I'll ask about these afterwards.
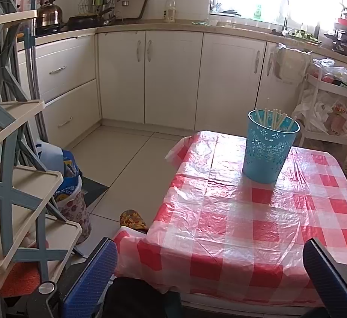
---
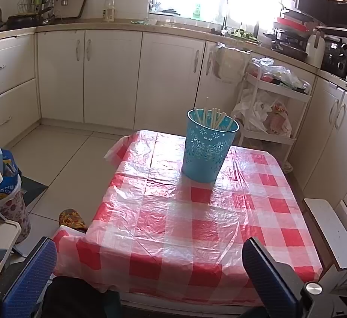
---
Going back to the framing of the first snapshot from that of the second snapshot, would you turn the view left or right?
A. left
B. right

A

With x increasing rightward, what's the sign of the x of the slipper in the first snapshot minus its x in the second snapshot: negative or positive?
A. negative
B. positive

B

